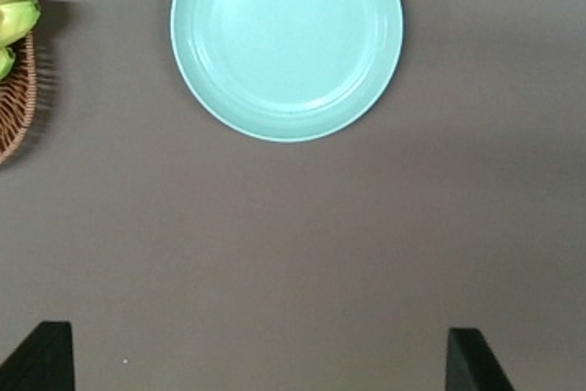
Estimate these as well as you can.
- What's the fingertip-to-target distance if the target is the pale green plate at pixel (288, 23)?
- Roughly 16.8 in.
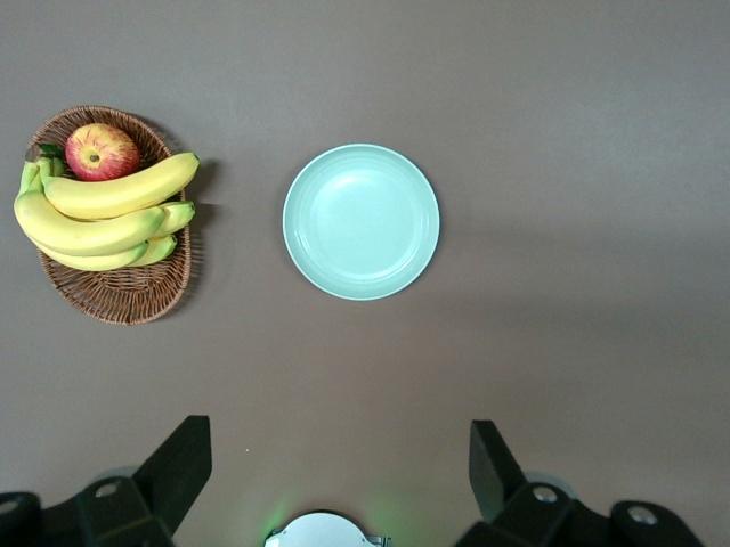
- What's the fingertip-to-target distance if the target is the plate at pixel (362, 221)?
- Roughly 17.2 in.
